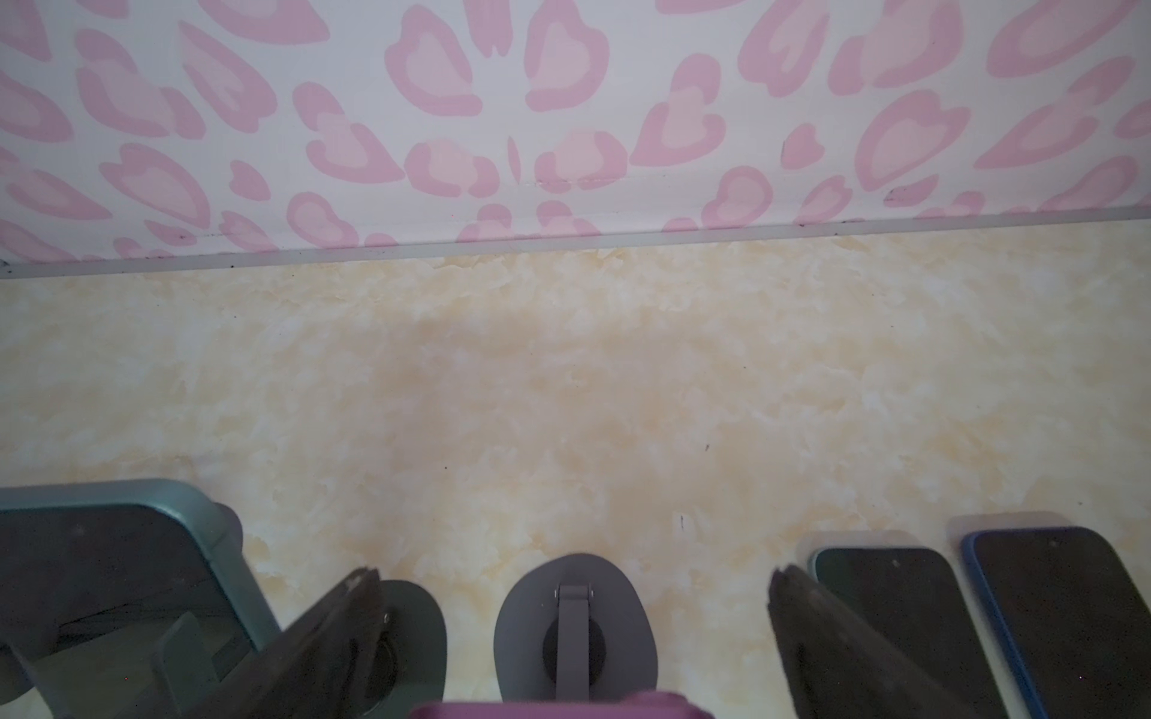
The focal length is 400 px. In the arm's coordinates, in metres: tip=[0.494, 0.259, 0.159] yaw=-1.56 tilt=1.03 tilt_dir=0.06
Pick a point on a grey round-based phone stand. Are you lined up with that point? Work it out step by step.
Grey round-based phone stand: at (573, 628)
Where the gripper would land if it went straight down: (590, 612)
Error right in the image ≈ -0.009 m
Error up in the image ≈ -0.007 m
Image right, in the arm's axes = (cos(yaw), sin(yaw)) = (cos(-1.56), sin(-1.56)) = (0.011, -1.000)
Image up, in the arm's axes = (-sin(yaw), cos(yaw)) = (1.000, 0.011)
Move = error right × image right + error up × image up = -0.009 × (0.011, -1.000) + (-0.007) × (1.000, 0.011) = (-0.007, 0.009) m
Goal = tip + move = (0.494, 0.259) + (-0.007, 0.009) = (0.487, 0.268) m
Length of the move = √((-0.007)² + 0.009²) = 0.011 m
Lined up (within 0.02 m)? 0.011 < 0.02, so yes
